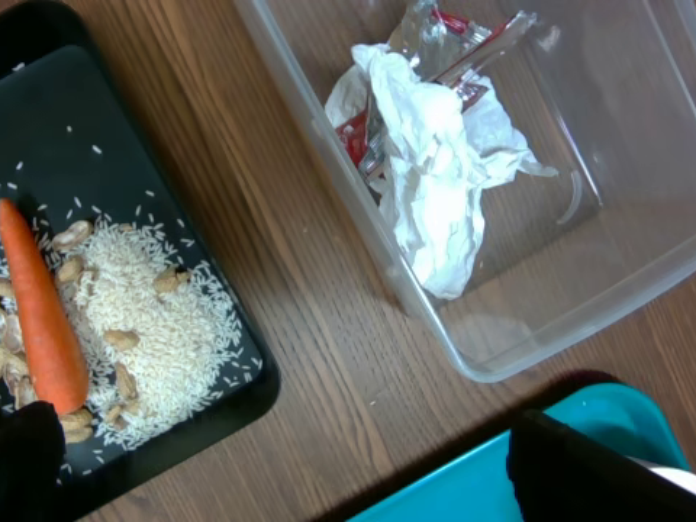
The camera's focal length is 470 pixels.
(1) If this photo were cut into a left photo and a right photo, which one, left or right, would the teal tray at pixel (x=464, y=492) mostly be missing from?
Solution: left
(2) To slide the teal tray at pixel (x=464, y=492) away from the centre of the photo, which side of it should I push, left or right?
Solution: left
